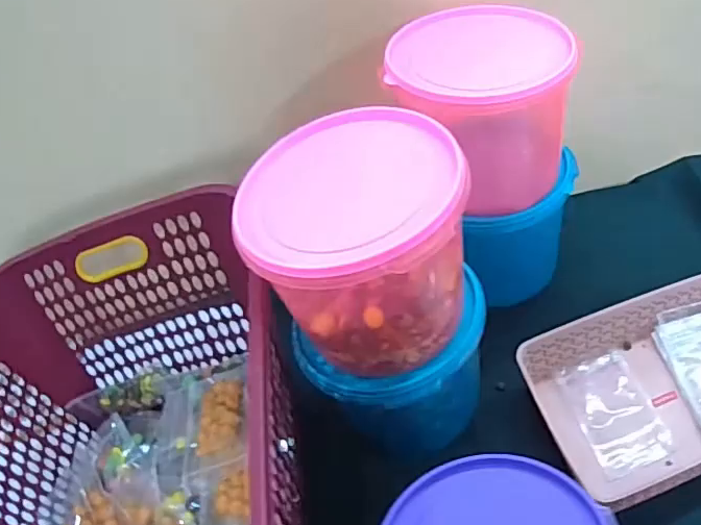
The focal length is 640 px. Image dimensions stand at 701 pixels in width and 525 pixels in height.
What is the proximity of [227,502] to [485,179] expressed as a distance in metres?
0.459

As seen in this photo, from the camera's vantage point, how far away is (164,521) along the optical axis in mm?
662

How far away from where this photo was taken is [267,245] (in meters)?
0.562

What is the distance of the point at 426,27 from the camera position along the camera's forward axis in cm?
68.5

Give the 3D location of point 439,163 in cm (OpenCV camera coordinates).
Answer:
(7.3, -8.5, 54.1)

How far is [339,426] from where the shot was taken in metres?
0.748

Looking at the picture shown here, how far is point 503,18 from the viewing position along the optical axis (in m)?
0.668

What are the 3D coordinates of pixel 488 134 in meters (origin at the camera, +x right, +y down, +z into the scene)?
(0.148, -0.147, 0.703)

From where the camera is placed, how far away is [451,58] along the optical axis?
653mm

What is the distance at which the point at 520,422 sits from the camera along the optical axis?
73.1 centimetres

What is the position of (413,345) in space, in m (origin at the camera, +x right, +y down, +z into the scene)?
(0.060, 0.080, 0.609)

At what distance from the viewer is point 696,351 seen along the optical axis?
0.740m

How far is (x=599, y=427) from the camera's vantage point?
71.9 cm

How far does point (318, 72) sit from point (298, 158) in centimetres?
26.3
